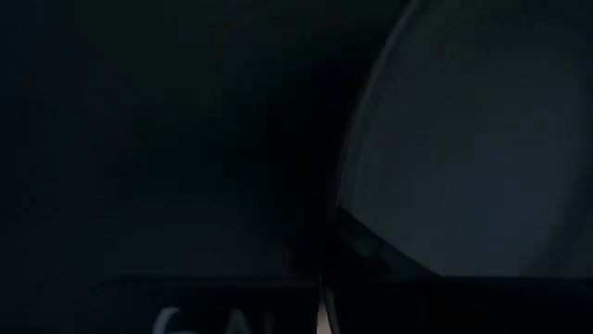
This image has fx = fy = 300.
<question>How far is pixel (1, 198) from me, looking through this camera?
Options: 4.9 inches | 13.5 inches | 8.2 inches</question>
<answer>4.9 inches</answer>
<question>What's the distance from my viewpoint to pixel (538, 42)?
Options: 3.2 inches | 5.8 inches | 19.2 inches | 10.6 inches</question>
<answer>5.8 inches</answer>
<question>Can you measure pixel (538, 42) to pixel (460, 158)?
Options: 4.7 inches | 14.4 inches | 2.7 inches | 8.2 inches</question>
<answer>2.7 inches</answer>
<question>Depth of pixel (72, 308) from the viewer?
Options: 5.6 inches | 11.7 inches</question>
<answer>5.6 inches</answer>
